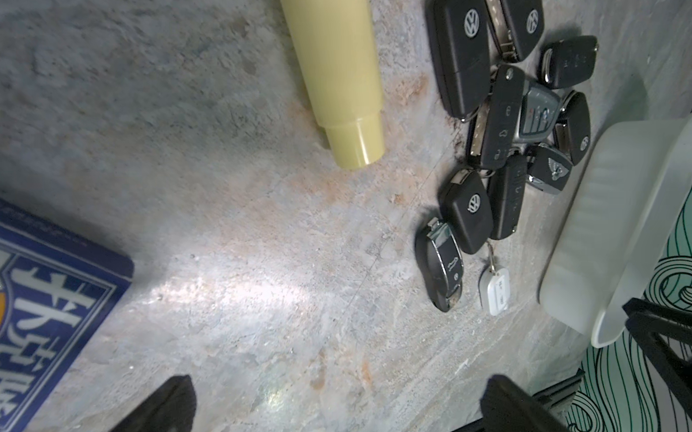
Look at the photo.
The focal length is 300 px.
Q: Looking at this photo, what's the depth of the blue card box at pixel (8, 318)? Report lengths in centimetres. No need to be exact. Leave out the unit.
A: 8
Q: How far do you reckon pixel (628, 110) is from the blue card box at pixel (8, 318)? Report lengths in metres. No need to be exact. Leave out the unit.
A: 0.56
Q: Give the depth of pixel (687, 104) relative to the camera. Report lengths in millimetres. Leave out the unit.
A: 538
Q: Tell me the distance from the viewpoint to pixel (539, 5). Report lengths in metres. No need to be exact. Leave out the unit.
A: 0.19
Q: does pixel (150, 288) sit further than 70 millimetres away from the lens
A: Yes
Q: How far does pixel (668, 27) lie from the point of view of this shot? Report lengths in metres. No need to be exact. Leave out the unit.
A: 0.38
